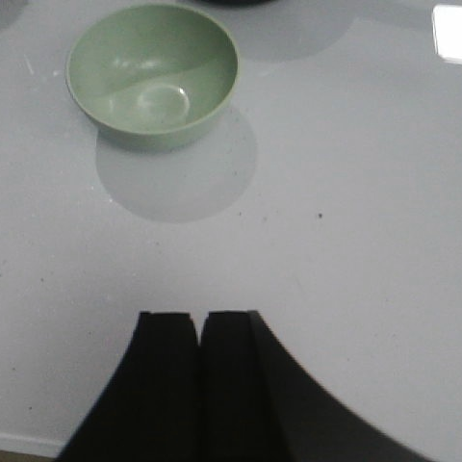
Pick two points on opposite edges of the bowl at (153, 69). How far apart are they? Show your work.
True size ≈ 13.1 cm
Opposite edges: (66, 77), (236, 77)
Size in the image = 236 − 66 = 170 px
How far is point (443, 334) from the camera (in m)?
0.333
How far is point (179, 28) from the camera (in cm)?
41.3
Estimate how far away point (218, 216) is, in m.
0.375
